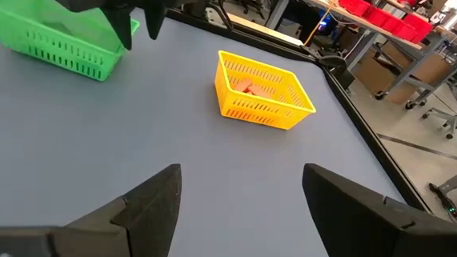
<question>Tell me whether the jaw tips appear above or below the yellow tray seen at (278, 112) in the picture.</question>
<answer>Below.</answer>
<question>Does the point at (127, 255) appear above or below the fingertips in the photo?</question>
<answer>Below.</answer>
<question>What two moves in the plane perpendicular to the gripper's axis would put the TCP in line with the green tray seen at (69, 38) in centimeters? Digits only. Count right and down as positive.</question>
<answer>-17.7, -5.0</answer>
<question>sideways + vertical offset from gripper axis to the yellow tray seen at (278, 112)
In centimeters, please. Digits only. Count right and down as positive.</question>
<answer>8.2, 5.6</answer>
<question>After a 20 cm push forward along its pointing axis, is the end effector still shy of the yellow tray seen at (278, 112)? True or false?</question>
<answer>True.</answer>
